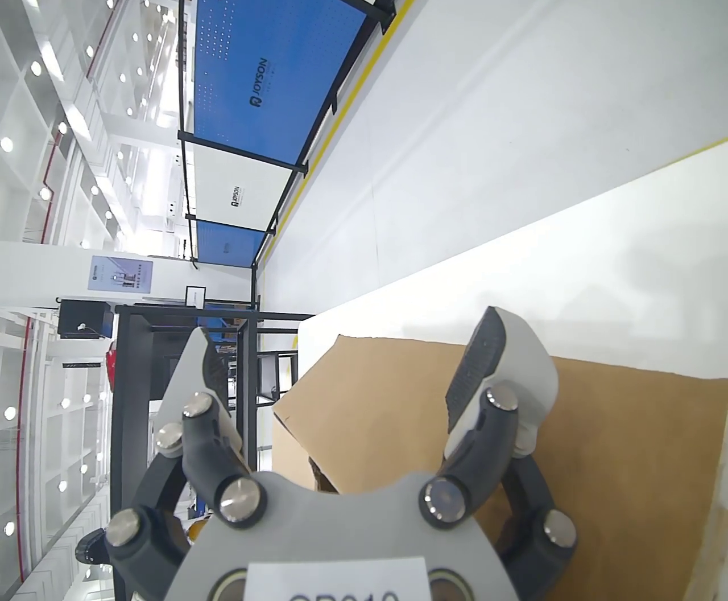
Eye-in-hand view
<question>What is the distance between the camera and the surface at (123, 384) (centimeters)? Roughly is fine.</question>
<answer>70 cm.</answer>
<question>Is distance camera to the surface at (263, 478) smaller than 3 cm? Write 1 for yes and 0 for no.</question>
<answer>0</answer>
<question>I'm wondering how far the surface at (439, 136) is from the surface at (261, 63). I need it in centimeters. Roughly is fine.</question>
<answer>The distance is about 146 cm.</answer>
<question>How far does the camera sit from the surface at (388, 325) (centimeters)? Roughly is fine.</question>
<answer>Approximately 39 cm.</answer>
